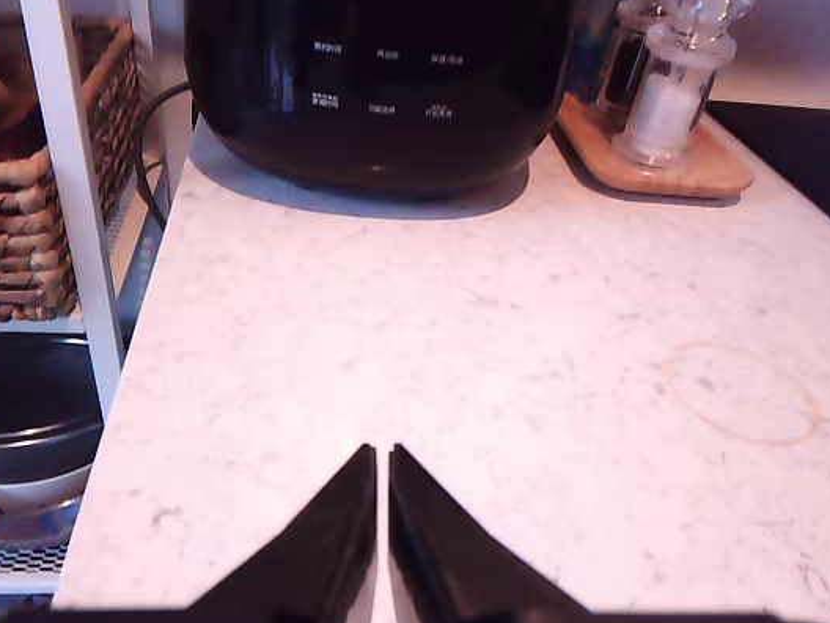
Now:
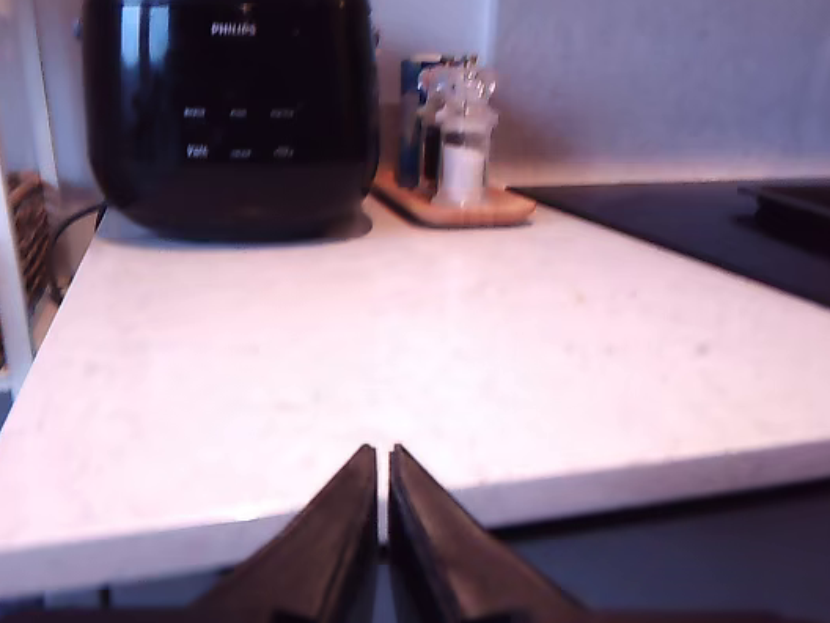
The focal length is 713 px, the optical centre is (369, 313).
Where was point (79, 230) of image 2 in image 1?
[173, 100]
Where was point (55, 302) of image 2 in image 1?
[142, 196]
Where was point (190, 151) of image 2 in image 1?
[316, 100]
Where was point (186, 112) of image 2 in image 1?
[316, 46]
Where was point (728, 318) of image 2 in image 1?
out of view
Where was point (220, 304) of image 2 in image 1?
[332, 358]
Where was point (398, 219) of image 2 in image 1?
[563, 163]
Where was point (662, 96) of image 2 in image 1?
out of view
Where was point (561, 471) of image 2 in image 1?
out of view
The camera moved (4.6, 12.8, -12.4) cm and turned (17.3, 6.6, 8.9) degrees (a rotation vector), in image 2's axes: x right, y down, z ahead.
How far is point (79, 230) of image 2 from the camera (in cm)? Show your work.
Match in image 1: (173, 100)
Lens distortion: small
Corrected for the turn = (173, 100) rotated by (-17.3, -6.6, -8.9) degrees = (76, 356)
Parallax in y = 356 − 230 = 126 px
Pixels from centre = 356 − 313 = 43 px
Depth = (focal length × move down − pixels from centre × move ahead) / parallax = (713 × 12.8 − 43 × (-12.4)) / 126 = (9126.4 − (-533.2)) / 126 = 9659.6 / 126 = 76.7 cm
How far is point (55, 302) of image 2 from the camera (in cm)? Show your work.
Match in image 1: (142, 196)
Lens distortion: small
Corrected for the turn = (142, 196) rotated by (-17.3, -6.6, -8.9) degrees = (47, 457)
Parallax in y = 457 − 302 = 155 px
Pixels from centre = 457 − 313 = 144 px
Depth = (focal length × move down − pixels from centre × move ahead) / parallax = (713 × 12.8 − 144 × (-12.4)) / 155 = (9126.4 − (-1785.6)) / 155 = 10912 / 155 = 70.4 cm
